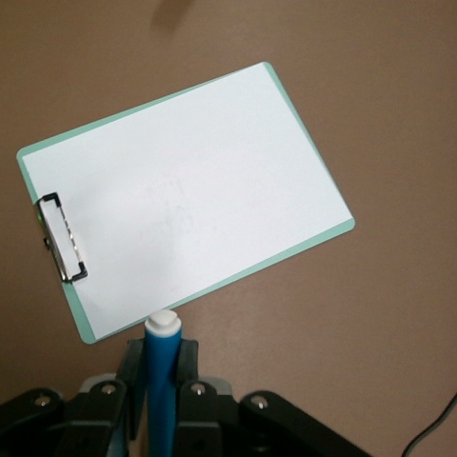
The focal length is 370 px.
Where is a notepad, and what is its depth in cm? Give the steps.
Location: (191, 189)
Opposite edges: (56, 246), (310, 139)
Size in pixels = sqrt((310 - 56)^2 + (246 - 139)^2) = 276 px
Actual size: about 30.0 cm
Depth = focal length * actual size / size in pixels = 370 * 30.0 / 276 = 40.2 cm
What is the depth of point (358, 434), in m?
0.35
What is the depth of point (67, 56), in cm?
42.9
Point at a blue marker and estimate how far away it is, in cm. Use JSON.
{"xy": [162, 326], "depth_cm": 14.9}
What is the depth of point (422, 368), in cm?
36.9
